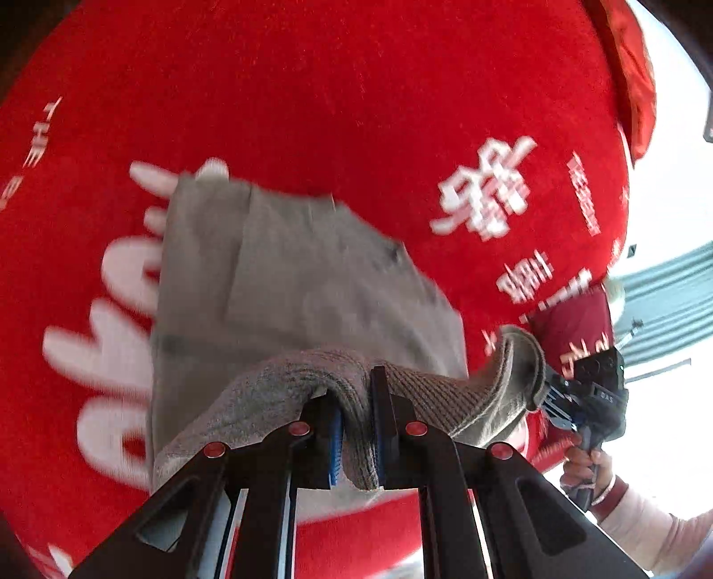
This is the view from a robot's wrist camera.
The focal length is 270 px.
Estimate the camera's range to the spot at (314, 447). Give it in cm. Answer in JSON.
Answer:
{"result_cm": 7.5}
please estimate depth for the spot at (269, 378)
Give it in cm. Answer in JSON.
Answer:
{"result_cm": 12.0}
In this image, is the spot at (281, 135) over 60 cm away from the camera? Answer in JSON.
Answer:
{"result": false}
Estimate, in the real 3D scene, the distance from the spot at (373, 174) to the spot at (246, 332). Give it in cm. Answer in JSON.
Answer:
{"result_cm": 24.9}
